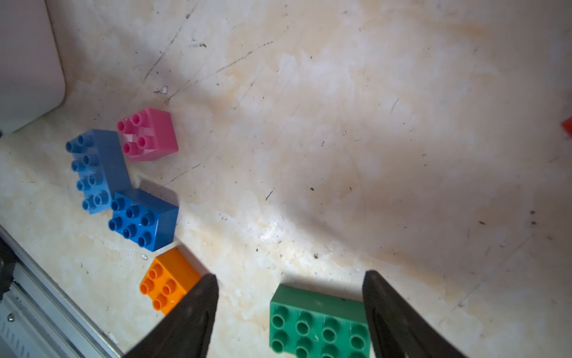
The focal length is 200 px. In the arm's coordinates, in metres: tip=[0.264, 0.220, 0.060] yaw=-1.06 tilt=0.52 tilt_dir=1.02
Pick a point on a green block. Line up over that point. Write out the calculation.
Green block: pixel (318, 325)
Where the gripper would land: (307, 251)
Error right in the image ≈ 0.010 m
Error up in the image ≈ -0.037 m
Image right, in the arm's axes = (cos(yaw), sin(yaw)) = (cos(-1.06), sin(-1.06)) = (0.489, -0.872)
Image up, in the arm's axes = (-sin(yaw), cos(yaw)) = (0.872, 0.489)
Move = error right × image right + error up × image up = 0.010 × (0.489, -0.872) + (-0.037) × (0.872, 0.489) = (-0.027, -0.027) m
Target = tip + move = (0.264, 0.220) + (-0.027, -0.027) = (0.237, 0.193) m
Length of the move = √((-0.027)² + (-0.027)²) = 0.038 m
Lined up already (within 0.02 m)? 0.038 ≥ 0.02, so no
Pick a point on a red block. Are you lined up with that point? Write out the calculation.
Red block: pixel (145, 128)
Where the gripper would land: (307, 251)
Error right in the image ≈ -0.124 m
Error up in the image ≈ 0.083 m
Image right, in the arm's axes = (cos(yaw), sin(yaw)) = (cos(-1.06), sin(-1.06)) = (0.489, -0.872)
Image up, in the arm's axes = (-sin(yaw), cos(yaw)) = (0.872, 0.489)
Move = error right × image right + error up × image up = -0.124 × (0.489, -0.872) + 0.083 × (0.872, 0.489) = (0.012, 0.149) m
Target = tip + move = (0.264, 0.220) + (0.012, 0.149) = (0.276, 0.369) m
Length of the move = √(0.012² + 0.149²) = 0.149 m
Lined up (within 0.02 m)? 0.149 ≥ 0.02, so no
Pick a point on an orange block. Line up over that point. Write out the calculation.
Orange block: pixel (171, 277)
Where the gripper would land: (307, 251)
Error right in the image ≈ -0.105 m
Error up in the image ≈ -0.025 m
Image right, in the arm's axes = (cos(yaw), sin(yaw)) = (cos(-1.06), sin(-1.06)) = (0.489, -0.872)
Image up, in the arm's axes = (-sin(yaw), cos(yaw)) = (0.872, 0.489)
Move = error right × image right + error up × image up = -0.105 × (0.489, -0.872) + (-0.025) × (0.872, 0.489) = (-0.073, 0.079) m
Target = tip + move = (0.264, 0.220) + (-0.073, 0.079) = (0.191, 0.299) m
Length of the move = √((-0.073)² + 0.079²) = 0.108 m
Lined up already (within 0.02 m)? 0.108 ≥ 0.02, so no
